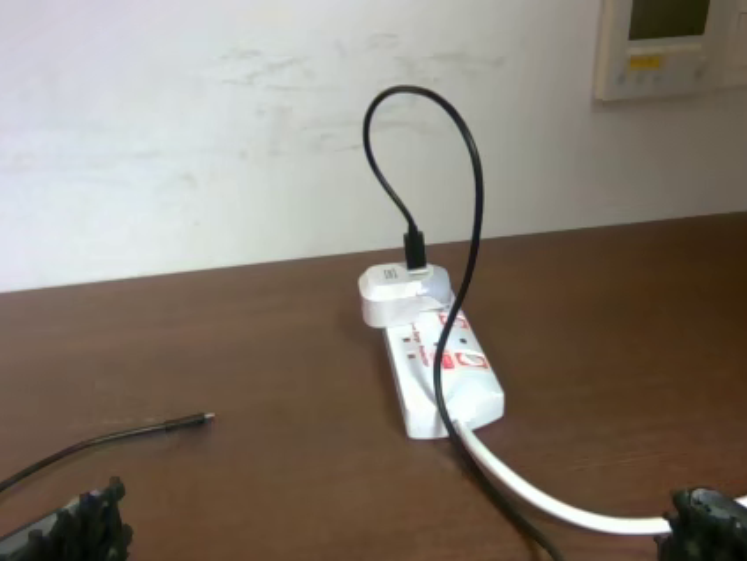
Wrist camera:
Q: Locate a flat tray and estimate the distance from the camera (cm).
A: The camera can't see the flat tray from here.
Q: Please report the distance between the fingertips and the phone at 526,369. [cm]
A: This photo doesn't show any phone.
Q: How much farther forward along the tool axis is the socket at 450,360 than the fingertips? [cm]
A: Close to 27.0 cm.
